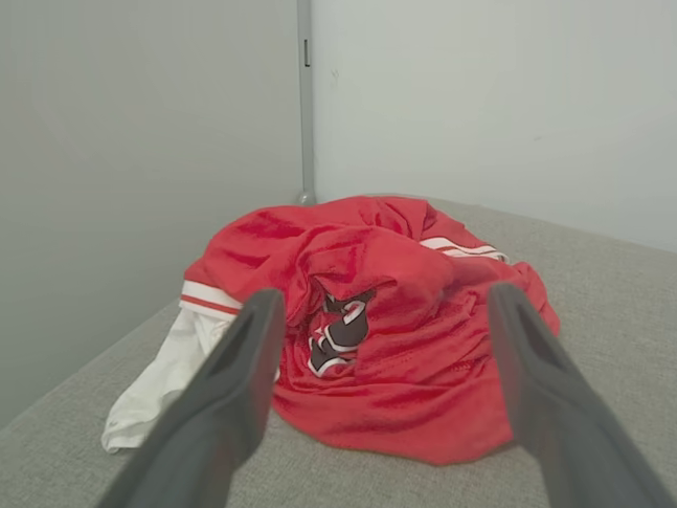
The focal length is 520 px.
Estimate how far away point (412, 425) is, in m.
0.254
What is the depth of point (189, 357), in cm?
29.1
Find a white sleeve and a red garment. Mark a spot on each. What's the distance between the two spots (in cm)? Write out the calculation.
White sleeve: at (155, 389), depth ≈ 27.6 cm
Red garment: at (383, 271), depth ≈ 26.7 cm
Difference across the image ≈ 13.9 cm
Depth difference = 27.6 − 26.7 = 0.9 cm
Straight-line distance = √(difference across the image² + depth difference²) = √(13.9² + 0.9²) = 13.9 cm
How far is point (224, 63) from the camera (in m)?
0.597
